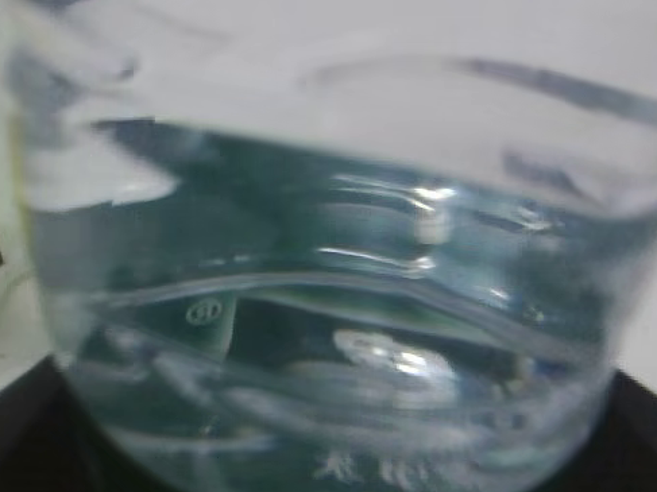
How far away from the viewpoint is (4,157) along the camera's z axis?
23.1 cm

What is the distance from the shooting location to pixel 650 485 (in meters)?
0.08

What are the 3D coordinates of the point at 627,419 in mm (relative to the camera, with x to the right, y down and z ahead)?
(38, 22, 88)

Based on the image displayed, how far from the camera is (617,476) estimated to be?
89 mm

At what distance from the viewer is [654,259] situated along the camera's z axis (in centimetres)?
21.5

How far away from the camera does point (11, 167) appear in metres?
0.23

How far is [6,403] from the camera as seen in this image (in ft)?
0.30

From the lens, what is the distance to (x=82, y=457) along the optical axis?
4.13 inches

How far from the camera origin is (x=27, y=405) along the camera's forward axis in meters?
0.09

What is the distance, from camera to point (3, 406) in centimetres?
9.1
